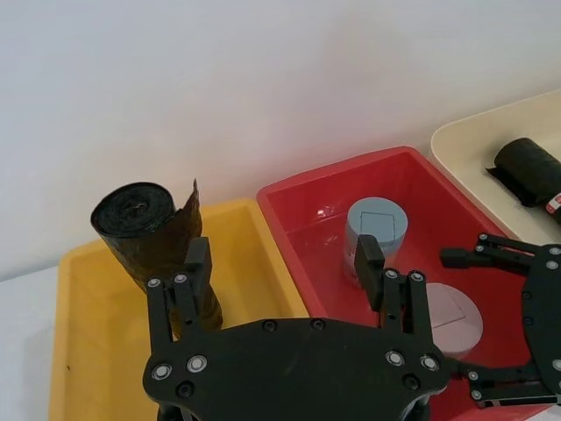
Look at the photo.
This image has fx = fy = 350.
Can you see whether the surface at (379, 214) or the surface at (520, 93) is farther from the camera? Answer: the surface at (520, 93)
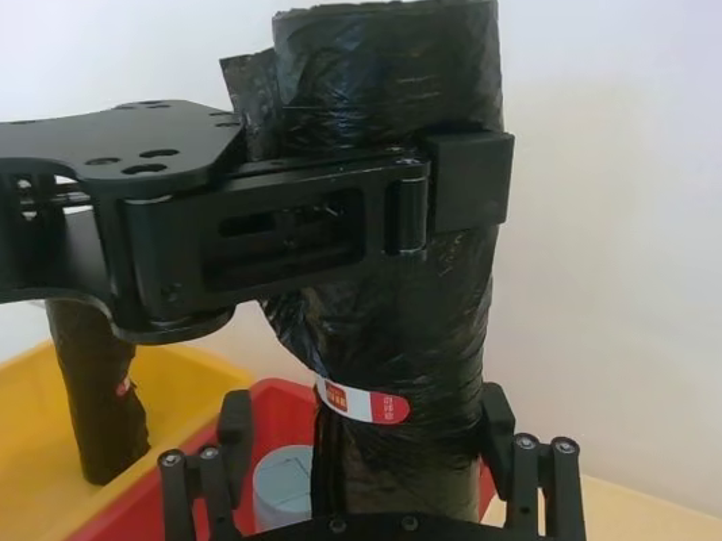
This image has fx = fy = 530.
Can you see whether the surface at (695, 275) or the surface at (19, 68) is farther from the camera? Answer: the surface at (19, 68)
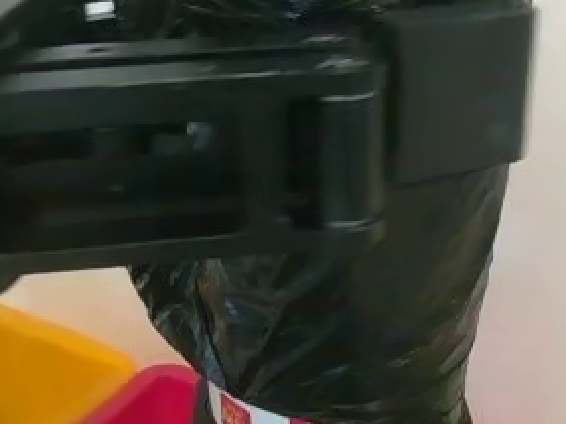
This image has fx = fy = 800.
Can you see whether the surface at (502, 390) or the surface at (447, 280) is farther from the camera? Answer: the surface at (502, 390)
